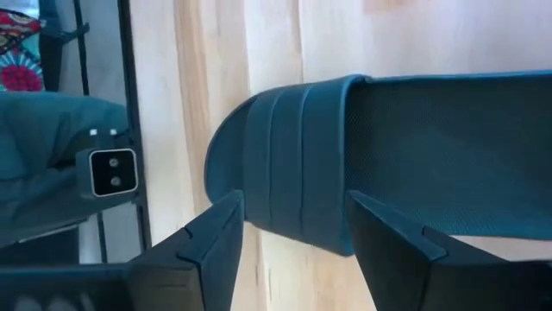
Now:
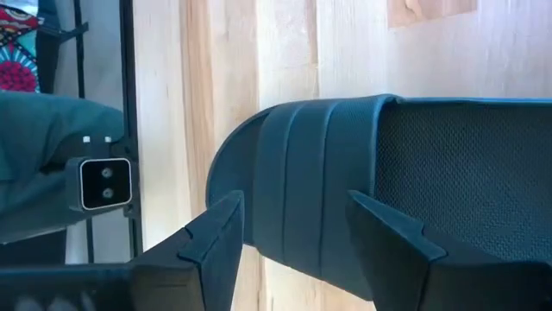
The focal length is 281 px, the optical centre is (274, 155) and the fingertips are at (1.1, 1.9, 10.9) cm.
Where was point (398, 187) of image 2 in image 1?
[366, 158]
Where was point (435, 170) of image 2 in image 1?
[402, 142]
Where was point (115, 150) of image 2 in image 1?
[120, 141]
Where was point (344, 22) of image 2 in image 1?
[324, 11]
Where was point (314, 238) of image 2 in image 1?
[296, 209]
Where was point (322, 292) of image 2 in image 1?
[312, 259]
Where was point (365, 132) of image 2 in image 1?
[335, 112]
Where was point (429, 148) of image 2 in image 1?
[397, 118]
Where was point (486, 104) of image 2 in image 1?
[447, 79]
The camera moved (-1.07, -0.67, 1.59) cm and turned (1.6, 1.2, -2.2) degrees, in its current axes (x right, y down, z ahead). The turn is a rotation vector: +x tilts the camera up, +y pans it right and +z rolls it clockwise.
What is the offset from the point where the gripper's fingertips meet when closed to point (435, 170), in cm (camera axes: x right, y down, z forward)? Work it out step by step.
Match in image 1: (402, 142)
Lens distortion: small
Corrected for the turn = (402, 142) rotated by (-1.6, -1.2, 2.2) degrees = (395, 155)
Shift in x = 395 - 435 = -40 px
Pixels from centre = 395 - 274 = 121 px
Depth = (focal length * move right - pixels from centre * move ahead) / shift = (281 * (-1.07) - 121 * 1.59) / (-40) = (-300.67 - 192.39) / (-40) = -493.06 / (-40) = 12.3 cm
Right of the camera = (x - centre x) * depth / focal length = (435 - 274) * 12.3 / 281 = 7.0 cm
Down from the camera = (y - centre y) * depth / focal length = (170 - 155) * 12.3 / 281 = 0.7 cm
Offset = (right, down, depth) - fingertips = (7.0, 0.7, 12.3) - (1.1, 1.9, 10.9) = (5.9, -1.2, 1.4) cm
Would the fingertips close on that exact spot? no
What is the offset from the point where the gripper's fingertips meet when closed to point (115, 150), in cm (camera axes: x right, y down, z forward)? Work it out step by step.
Match in image 1: (120, 141)
Lens distortion: small
Corrected for the turn = (120, 141) rotated by (-1.6, -1.2, 2.2) degrees = (113, 143)
Shift in y = 143 - 150 = -7 px, too small to triangulate
Depth ≈ 26.4 cm
Right of the camera ≈ -15.1 cm
Down from the camera ≈ -0.4 cm
Offset = (right, down, depth) - fingertips = (-15.1, -0.4, 26.4) - (1.1, 1.9, 10.9) = (-16.2, -2.3, 15.5) cm
Would the fingertips close on that exact spot? no
